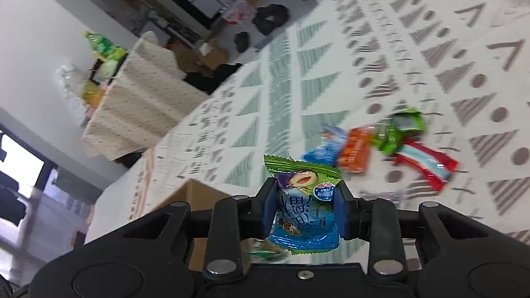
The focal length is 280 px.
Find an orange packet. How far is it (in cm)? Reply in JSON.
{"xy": [355, 154], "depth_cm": 29.1}
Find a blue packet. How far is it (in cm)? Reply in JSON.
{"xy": [323, 150], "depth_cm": 31.5}
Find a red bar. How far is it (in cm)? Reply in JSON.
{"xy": [425, 170], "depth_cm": 23.5}
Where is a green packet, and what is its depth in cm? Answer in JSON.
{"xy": [401, 129], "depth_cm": 26.8}
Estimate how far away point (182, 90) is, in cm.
105.1
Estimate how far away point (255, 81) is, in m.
0.603
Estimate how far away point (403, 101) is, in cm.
30.6
